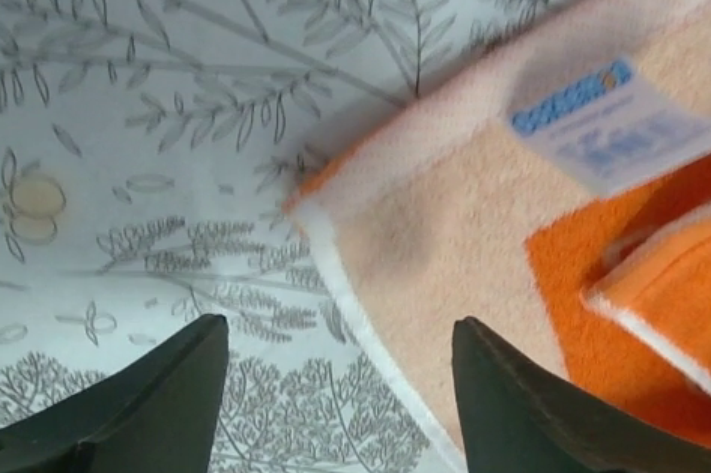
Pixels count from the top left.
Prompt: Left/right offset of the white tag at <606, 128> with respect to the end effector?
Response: My estimate is 0.056 m right.

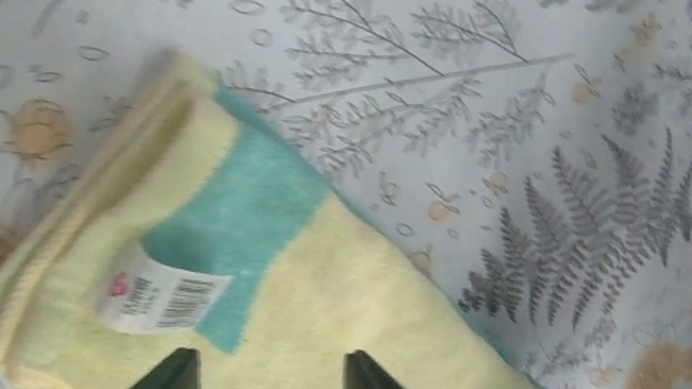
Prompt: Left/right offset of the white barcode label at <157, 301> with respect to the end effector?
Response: My estimate is 0.040 m left.

